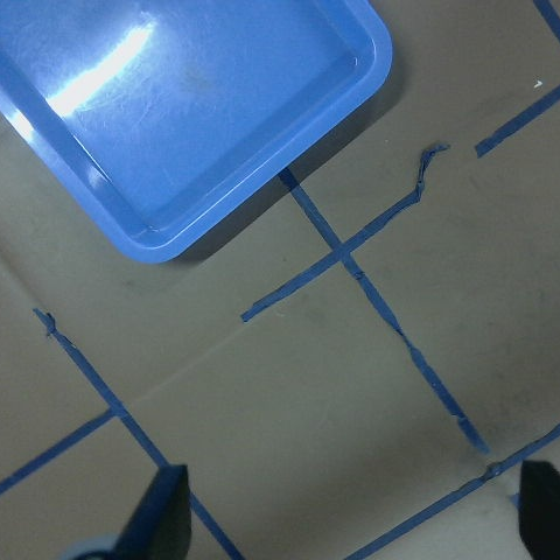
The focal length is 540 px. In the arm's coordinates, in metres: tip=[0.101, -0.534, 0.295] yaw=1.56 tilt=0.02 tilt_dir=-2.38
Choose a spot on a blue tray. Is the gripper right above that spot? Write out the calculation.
Blue tray: pixel (162, 107)
Where the gripper would land: (331, 313)
Error right in the image ≈ -0.134 m
Error up in the image ≈ 0.172 m
Image right, in the arm's axes = (cos(yaw), sin(yaw)) = (cos(1.56), sin(1.56)) = (0.011, 1.000)
Image up, in the arm's axes = (-sin(yaw), cos(yaw)) = (-1.000, 0.011)
Move = error right × image right + error up × image up = -0.134 × (0.011, 1.000) + 0.172 × (-1.000, 0.011) = (-0.173, -0.132) m
Target = tip + move = (0.101, -0.534) + (-0.173, -0.132) = (-0.072, -0.666) m
Distance to move = √((-0.173)² + (-0.132)²) = 0.218 m
Lined up (within 0.02 m)? 0.218 ≥ 0.02, so no
